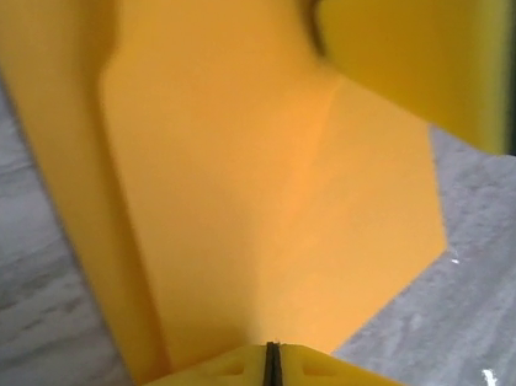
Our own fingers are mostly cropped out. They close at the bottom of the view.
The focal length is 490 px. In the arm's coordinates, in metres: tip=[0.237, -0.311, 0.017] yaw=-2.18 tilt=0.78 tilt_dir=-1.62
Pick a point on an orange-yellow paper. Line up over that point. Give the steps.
Orange-yellow paper: pixel (272, 202)
Where the gripper would land: (255, 362)
Gap right in the image ≈ 0.003 m
Gap up in the image ≈ 0.032 m
Image right, in the arm's axes = (cos(yaw), sin(yaw)) = (cos(-2.18), sin(-2.18)) = (-0.572, -0.820)
Image up, in the arm's axes = (-sin(yaw), cos(yaw)) = (0.820, -0.572)
Move = gap right * image right + gap up * image up = 0.003 * (-0.572, -0.820) + 0.032 * (0.820, -0.572) = (0.025, -0.021) m
New position = tip + move = (0.237, -0.311) + (0.025, -0.021) = (0.262, -0.332) m
Distance to move = sqrt(0.025^2 + (-0.021)^2) = 0.033 m
Lined up to begin with (within 0.02 m)? 0.033 >= 0.02, so no
